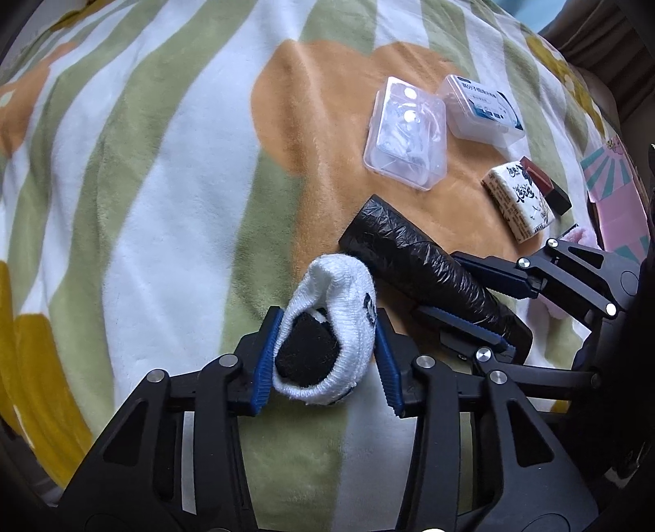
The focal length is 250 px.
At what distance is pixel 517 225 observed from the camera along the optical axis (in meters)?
0.154

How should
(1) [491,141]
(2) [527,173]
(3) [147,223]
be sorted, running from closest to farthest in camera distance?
(3) [147,223] → (2) [527,173] → (1) [491,141]

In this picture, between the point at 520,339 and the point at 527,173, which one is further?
the point at 527,173

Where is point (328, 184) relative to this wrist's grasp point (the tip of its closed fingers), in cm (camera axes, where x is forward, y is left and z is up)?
(0.5, -0.1, 7.1)

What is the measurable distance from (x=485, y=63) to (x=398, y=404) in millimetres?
385

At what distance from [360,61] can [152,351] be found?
262 mm

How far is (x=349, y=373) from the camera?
8.2 centimetres

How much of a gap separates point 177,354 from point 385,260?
0.114 meters

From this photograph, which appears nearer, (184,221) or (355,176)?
(184,221)

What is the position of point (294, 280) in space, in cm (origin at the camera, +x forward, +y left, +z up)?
(12.6, 1.7, -1.6)

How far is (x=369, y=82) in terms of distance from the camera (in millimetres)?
175

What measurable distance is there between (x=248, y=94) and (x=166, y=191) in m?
0.086

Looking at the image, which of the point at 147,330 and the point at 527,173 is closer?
the point at 147,330

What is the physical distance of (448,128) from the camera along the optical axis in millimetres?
182

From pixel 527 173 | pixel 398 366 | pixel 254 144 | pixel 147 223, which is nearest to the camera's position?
pixel 398 366

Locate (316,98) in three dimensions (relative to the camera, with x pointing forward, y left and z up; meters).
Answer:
(0.151, 0.007, 0.105)

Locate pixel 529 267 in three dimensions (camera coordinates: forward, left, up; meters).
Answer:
(0.104, -0.110, -0.010)

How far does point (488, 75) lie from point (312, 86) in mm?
245

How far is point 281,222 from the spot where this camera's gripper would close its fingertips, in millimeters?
55

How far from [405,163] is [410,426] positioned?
161 millimetres

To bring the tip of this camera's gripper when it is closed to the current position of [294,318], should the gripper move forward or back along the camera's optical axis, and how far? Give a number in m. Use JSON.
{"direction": "back", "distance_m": 0.034}

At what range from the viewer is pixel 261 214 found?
13.2cm

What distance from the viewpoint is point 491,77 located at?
21.2 cm

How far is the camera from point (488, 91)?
0.170 meters

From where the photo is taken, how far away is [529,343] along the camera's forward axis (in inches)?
4.60

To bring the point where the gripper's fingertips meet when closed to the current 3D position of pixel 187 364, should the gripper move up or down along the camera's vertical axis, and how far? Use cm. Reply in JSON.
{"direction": "down", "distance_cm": 2.1}

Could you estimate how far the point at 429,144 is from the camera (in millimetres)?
156
